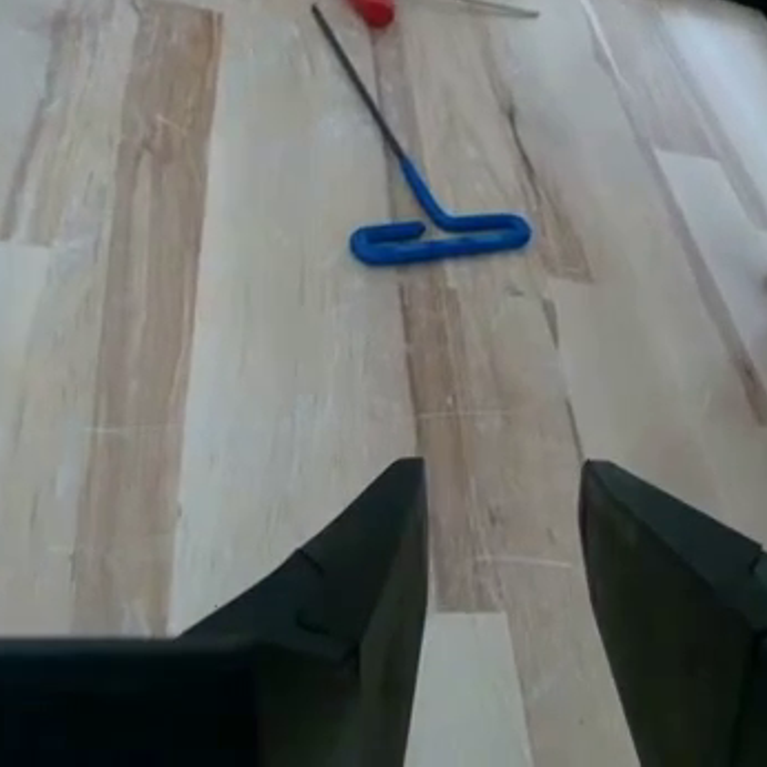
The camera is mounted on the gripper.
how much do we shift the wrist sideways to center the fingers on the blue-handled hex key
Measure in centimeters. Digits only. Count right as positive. -3.1
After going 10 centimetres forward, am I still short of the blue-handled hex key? Yep.
